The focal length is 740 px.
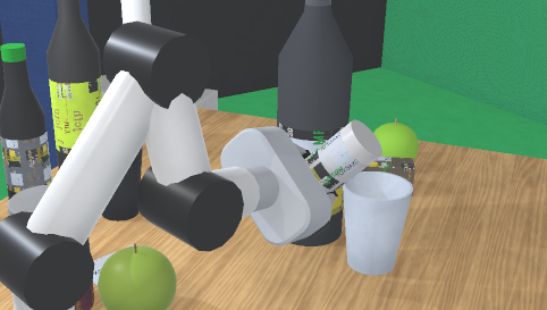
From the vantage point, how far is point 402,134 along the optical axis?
1.124 meters

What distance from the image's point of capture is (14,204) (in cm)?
72.4

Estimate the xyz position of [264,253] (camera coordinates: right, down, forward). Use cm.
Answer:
(-1.1, 12.2, 90.8)

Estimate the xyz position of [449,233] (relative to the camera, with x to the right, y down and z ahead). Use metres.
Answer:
(0.229, 0.102, 0.969)

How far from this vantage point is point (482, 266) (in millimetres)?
895

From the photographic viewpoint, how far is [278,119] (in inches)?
35.25

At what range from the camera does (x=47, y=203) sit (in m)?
0.545

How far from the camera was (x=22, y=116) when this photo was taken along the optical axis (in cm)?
92.1

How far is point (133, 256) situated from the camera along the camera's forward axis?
747 mm

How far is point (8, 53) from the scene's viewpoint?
90.0 cm
